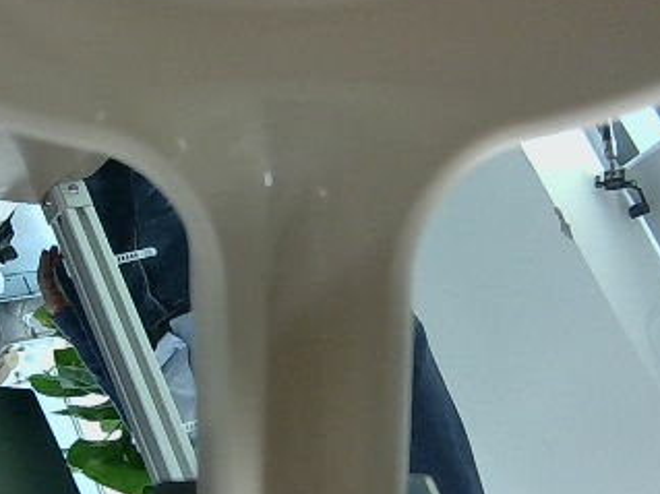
the spot at pixel (406, 257) z-depth: 132 mm
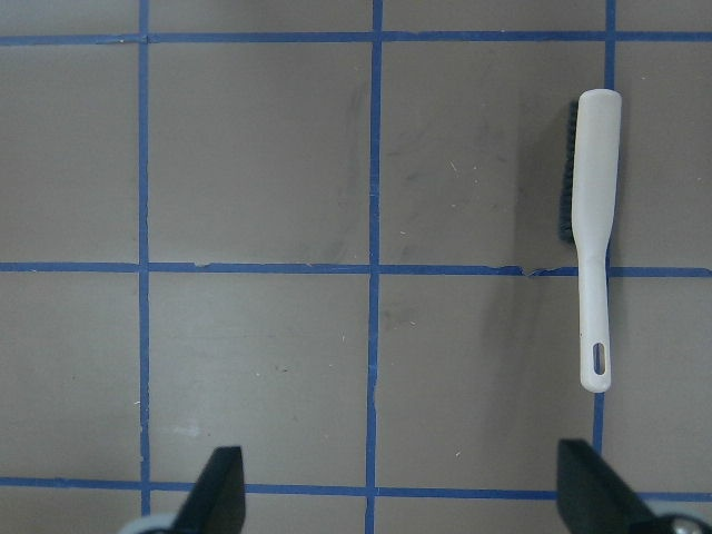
the spot at pixel (38, 375) z-depth: 559 mm
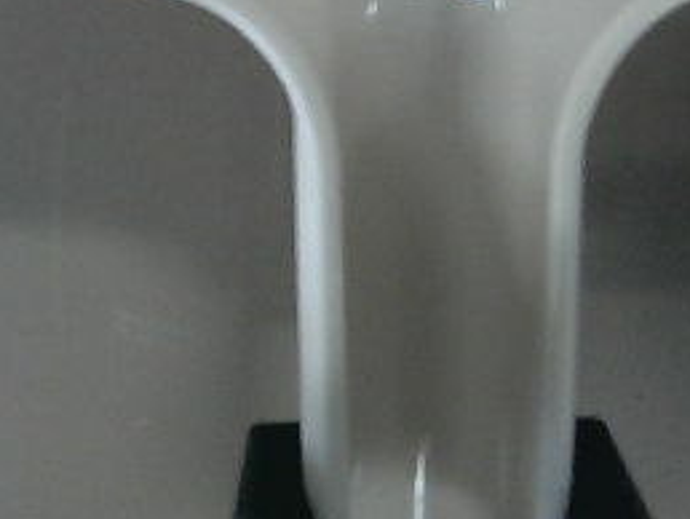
the spot at pixel (637, 442) z-depth: 218 mm
